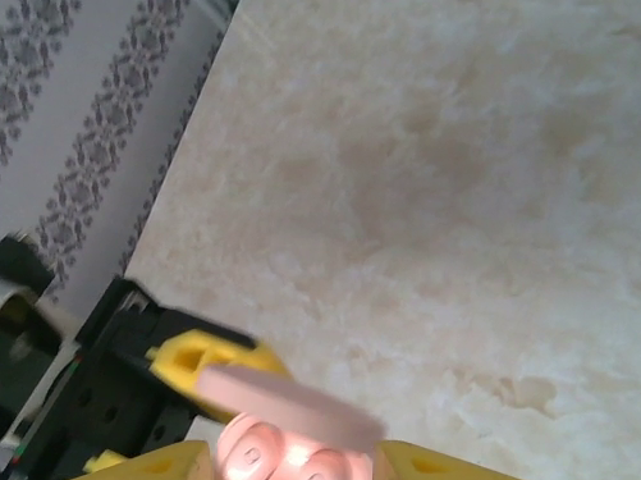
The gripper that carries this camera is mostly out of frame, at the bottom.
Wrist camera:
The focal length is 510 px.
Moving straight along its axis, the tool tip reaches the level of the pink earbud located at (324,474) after 40 mm.
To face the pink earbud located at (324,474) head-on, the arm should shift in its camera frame down.
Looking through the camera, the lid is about 130 mm away.
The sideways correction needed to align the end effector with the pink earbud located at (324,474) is 10 mm right.
